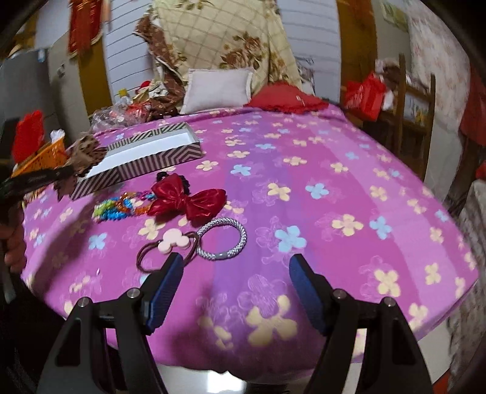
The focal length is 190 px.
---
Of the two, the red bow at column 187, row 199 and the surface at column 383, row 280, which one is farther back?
red bow at column 187, row 199
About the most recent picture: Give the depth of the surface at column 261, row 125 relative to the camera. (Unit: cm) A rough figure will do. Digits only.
55
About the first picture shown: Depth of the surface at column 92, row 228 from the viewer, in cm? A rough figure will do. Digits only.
23
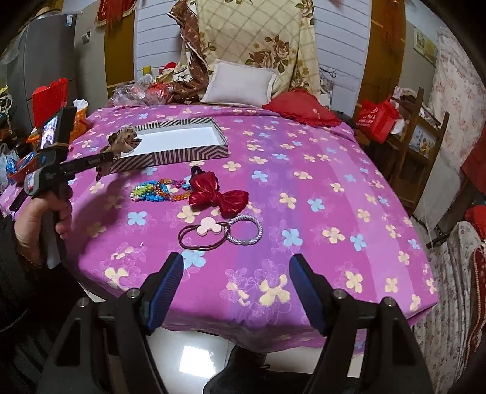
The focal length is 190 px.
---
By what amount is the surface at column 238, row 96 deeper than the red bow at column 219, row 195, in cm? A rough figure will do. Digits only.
64
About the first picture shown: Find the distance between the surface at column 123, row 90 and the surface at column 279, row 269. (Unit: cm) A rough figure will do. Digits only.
156
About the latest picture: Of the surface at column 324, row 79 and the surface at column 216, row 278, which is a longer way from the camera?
surface at column 324, row 79
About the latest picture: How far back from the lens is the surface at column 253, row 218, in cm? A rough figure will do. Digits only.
30
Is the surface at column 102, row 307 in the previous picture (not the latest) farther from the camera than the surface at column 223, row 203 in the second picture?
No
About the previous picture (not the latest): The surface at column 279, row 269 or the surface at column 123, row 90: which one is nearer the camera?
surface at column 279, row 269
